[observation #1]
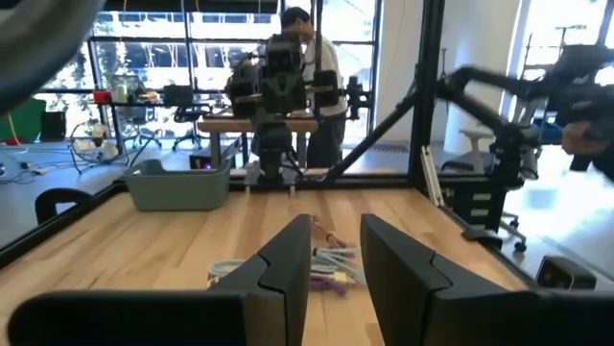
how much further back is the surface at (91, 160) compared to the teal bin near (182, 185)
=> ~11.3 feet
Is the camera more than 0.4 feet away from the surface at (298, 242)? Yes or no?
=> no
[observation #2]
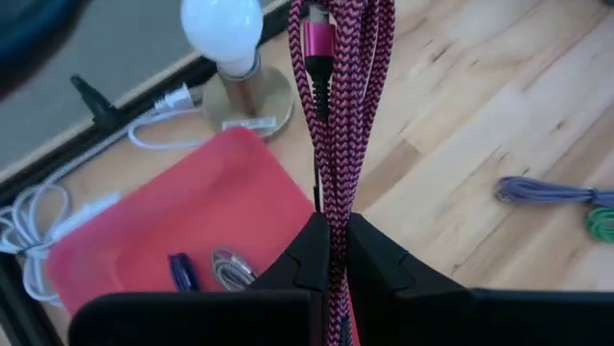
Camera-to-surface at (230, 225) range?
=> ~1.0 feet
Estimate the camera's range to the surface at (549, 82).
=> ~1.2 feet
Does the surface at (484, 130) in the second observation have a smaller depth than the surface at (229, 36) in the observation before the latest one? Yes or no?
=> yes
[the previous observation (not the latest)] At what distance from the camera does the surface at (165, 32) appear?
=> ~13.5 feet
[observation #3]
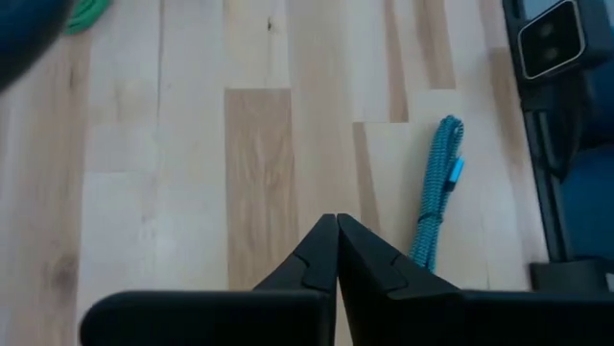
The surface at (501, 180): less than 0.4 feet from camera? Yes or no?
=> no
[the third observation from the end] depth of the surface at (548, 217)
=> ~8.7 feet
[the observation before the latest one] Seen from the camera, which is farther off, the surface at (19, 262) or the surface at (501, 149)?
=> the surface at (501, 149)
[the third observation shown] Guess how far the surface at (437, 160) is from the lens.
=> ~0.7 feet
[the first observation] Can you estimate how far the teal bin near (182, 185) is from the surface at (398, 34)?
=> ~14.4 feet
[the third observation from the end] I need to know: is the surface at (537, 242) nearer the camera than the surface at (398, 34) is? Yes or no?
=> yes
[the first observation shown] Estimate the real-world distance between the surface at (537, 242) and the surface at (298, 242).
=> ~9.0 feet
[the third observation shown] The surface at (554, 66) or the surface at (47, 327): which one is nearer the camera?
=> the surface at (47, 327)
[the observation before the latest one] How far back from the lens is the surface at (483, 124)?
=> ~1.2 feet
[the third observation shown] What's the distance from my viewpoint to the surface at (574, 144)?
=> ~0.8 feet
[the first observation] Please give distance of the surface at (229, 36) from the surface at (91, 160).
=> ~8.1 feet
